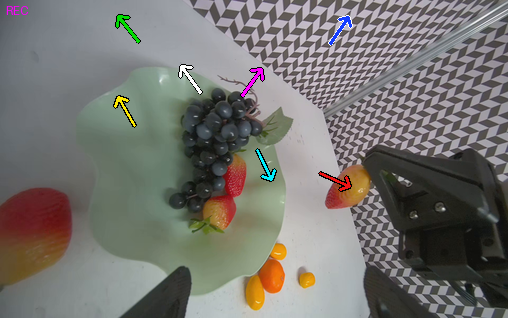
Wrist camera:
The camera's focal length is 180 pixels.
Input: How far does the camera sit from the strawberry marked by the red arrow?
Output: 0.174 metres
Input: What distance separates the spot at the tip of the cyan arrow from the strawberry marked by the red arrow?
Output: 0.122 metres
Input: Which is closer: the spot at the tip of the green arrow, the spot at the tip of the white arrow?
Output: the spot at the tip of the green arrow
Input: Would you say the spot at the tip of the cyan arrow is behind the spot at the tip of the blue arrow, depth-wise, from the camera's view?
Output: no
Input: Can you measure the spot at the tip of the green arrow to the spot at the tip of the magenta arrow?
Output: 0.306 metres
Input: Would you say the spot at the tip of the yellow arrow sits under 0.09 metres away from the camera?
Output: no
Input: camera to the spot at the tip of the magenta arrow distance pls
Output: 0.466 metres
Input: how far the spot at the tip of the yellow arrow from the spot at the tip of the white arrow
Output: 0.148 metres
